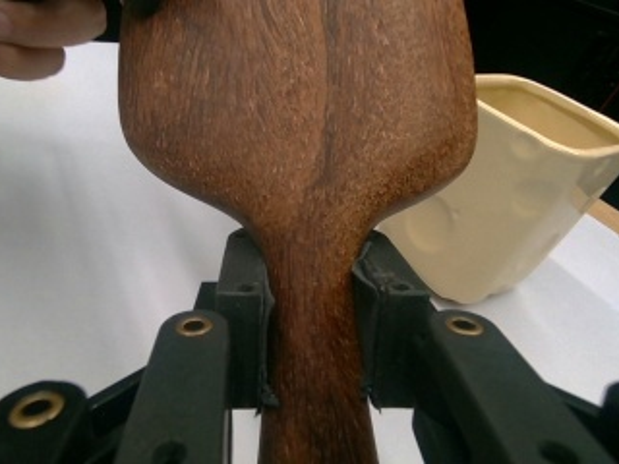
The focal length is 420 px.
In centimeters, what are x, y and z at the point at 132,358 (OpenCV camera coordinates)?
(-7.9, 5.7, 18.0)

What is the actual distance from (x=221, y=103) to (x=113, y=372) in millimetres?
138

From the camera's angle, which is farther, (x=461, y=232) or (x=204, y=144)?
(x=461, y=232)

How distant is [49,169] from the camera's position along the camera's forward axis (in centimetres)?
25.6

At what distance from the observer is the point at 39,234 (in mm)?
216

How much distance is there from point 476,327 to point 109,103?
34.6 centimetres

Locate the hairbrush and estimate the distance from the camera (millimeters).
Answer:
[304,126], 91 millimeters

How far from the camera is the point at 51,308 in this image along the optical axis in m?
0.186

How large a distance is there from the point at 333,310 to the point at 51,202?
222 mm

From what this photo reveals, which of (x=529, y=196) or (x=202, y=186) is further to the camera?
(x=529, y=196)

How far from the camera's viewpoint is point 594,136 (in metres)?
0.240

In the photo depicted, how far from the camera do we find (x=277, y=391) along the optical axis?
80mm

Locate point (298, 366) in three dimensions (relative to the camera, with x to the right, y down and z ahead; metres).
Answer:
(-0.002, 0.026, 0.081)

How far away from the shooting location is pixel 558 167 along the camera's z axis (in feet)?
0.634

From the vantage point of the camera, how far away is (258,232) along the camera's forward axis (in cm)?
8.9

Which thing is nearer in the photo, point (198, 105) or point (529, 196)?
point (198, 105)

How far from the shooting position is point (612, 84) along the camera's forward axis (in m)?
1.688

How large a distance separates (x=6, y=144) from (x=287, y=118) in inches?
10.44
